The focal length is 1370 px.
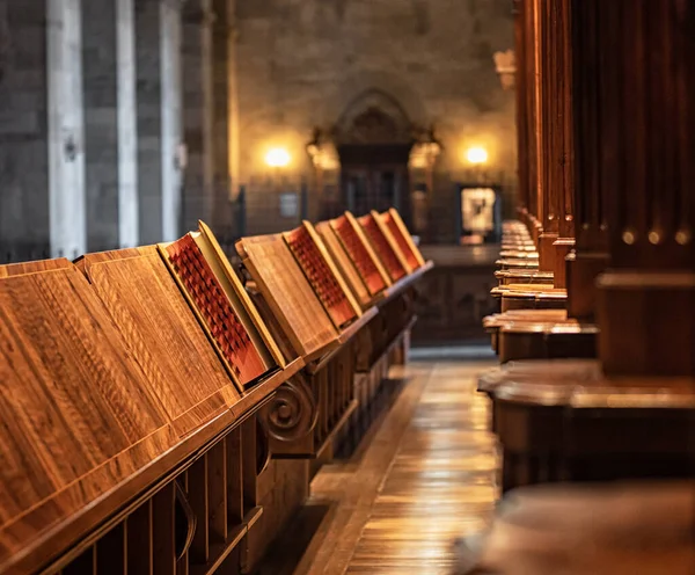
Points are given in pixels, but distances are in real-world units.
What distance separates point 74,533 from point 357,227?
7182mm

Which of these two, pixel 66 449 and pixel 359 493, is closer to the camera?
pixel 66 449

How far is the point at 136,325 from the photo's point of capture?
355cm

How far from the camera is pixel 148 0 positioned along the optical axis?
22.1 m

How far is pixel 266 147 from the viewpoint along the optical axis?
87.8ft

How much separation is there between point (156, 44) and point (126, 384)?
1971 cm

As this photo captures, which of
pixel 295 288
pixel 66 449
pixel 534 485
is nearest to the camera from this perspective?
pixel 534 485

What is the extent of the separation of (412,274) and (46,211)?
5.64 meters

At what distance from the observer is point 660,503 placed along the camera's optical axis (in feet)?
5.92

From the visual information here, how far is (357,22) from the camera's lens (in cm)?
2647

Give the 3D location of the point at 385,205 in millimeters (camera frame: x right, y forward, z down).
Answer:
(733, 26672, -1589)

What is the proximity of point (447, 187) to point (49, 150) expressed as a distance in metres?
11.7

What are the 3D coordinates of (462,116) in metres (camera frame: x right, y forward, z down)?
(2.20, 26.20, -3.27)

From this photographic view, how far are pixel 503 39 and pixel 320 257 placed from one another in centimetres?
1983

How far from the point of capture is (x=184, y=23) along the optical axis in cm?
2481

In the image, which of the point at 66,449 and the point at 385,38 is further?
the point at 385,38

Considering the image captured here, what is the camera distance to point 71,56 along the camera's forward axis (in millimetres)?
16906

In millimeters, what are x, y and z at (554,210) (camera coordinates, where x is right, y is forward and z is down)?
(954, 6324, -355)

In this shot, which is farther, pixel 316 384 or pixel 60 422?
pixel 316 384

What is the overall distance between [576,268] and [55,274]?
1.29m

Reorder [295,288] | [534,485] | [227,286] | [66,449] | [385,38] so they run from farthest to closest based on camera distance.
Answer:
[385,38] → [295,288] → [227,286] → [66,449] → [534,485]

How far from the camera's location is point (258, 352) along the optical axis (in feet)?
15.7

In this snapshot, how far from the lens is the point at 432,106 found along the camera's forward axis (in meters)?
26.3
